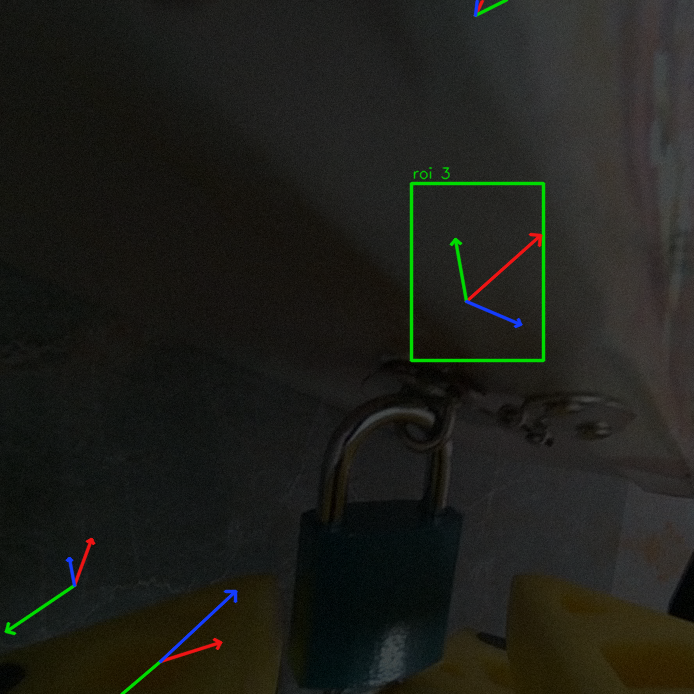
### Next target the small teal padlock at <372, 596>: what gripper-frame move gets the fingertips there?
3 millimeters to the left; 7 millimeters up; 5 millimeters back

